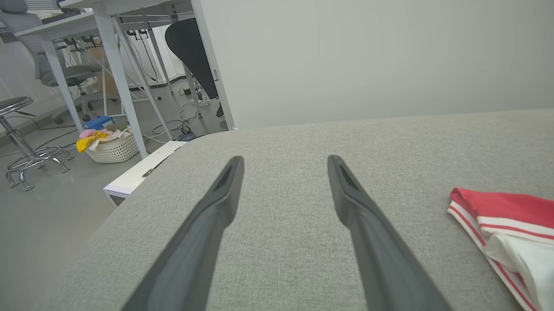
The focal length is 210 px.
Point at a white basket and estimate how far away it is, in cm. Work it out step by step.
Location: (114, 151)
Opposite edges: (110, 141), (115, 162)
Apparent size = √((115 - 110)² + (162 - 141)²) = 22 px
Actual size ≈ 13.1 cm
Depth = focal length · actual size / apparent size = 210 · 13.1 / 22 = 125.0 cm
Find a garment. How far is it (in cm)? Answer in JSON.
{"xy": [507, 219], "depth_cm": 18.4}
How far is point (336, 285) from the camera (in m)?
0.188
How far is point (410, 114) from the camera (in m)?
0.662
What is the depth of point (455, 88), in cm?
59.8
